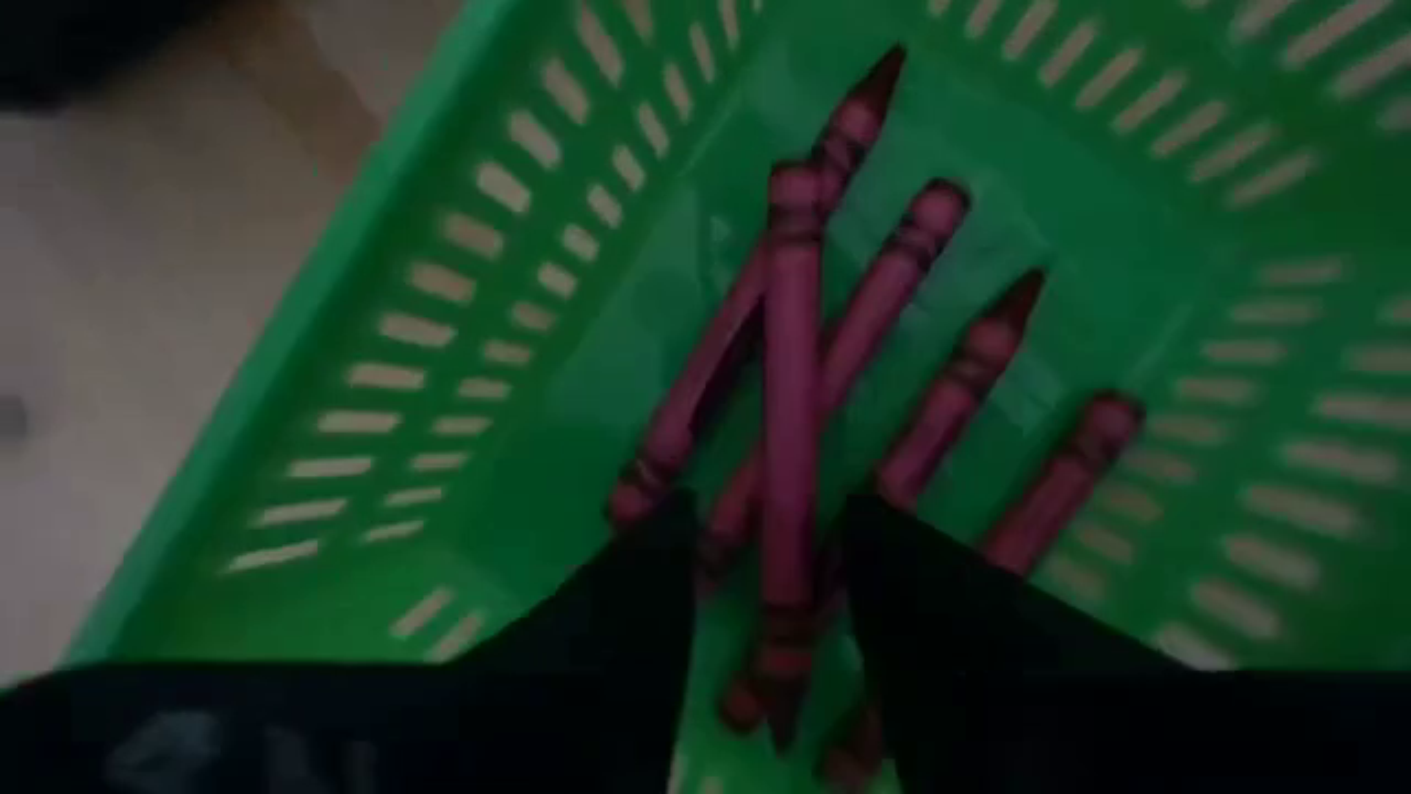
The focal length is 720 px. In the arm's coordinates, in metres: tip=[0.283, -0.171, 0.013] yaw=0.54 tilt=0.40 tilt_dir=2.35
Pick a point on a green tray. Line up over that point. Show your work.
Green tray: pixel (444, 331)
Spot straight below the gripper: (776, 528)
Error right in the picture ~ -0.045 m
Error up in the picture ~ 0.029 m
Picture right, in the arm's axes = (cos(yaw), sin(yaw)) = (cos(0.54), sin(0.54)) = (0.858, 0.514)
Picture up, in the arm's axes = (-sin(yaw), cos(yaw)) = (-0.514, 0.858)
Move = error right * picture right + error up * picture up = -0.045 * (0.858, 0.514) + 0.029 * (-0.514, 0.858) = (-0.054, 0.002) m
Goal = tip + move = (0.283, -0.171) + (-0.054, 0.002) = (0.229, -0.169) m
Length of the move = sqrt((-0.054)**2 + 0.002**2) = 0.054 m
Already lined up (within 0.02 m)? 0.054 >= 0.02, so no
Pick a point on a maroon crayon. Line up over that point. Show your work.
Maroon crayon: pixel (788, 398)
Spot straight below the gripper: (776, 528)
Error right in the picture ~ 0.002 m
Error up in the picture ~ 0.020 m
Picture right, in the arm's axes = (cos(yaw), sin(yaw)) = (cos(0.54), sin(0.54)) = (0.858, 0.514)
Picture up, in the arm's axes = (-sin(yaw), cos(yaw)) = (-0.514, 0.858)
Move = error right * picture right + error up * picture up = 0.002 * (0.858, 0.514) + 0.020 * (-0.514, 0.858) = (-0.009, 0.018) m
Goal = tip + move = (0.283, -0.171) + (-0.009, 0.018) = (0.274, -0.153) m
Length of the move = sqrt((-0.009)**2 + 0.018**2) = 0.02012 m
Already lined up (within 0.02 m)? 0.02012 >= 0.02, so no
